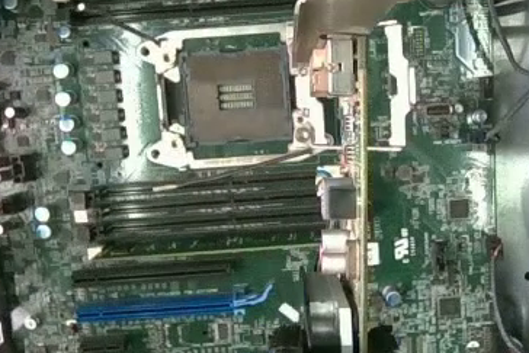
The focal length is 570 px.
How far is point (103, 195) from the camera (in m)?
0.318
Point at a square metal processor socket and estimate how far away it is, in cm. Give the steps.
Pixel: (237, 95)
Opposite edges: (186, 100), (287, 94)
Size in the image = √((287 − 186)² + (100 − 94)²) = 101 px
Real size ≈ 5.6 cm
Distance = focal length × real size ÷ size in the image = 570 × 5.6 ÷ 101 = 31.6 cm
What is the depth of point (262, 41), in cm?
31.1
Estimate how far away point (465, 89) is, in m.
0.319
